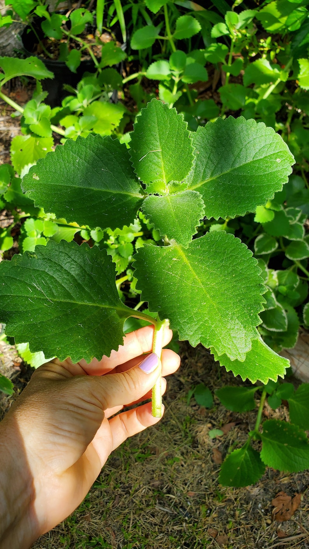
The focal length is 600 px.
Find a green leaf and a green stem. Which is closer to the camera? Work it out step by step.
Green leaf: at (204, 290), depth ≈ 37.9 cm
Green stem: at (158, 383), depth ≈ 45.9 cm
Depths: 37.9 < 45.9
Answer: green leaf
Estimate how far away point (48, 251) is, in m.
0.402
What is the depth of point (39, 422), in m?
0.414
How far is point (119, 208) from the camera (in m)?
0.410
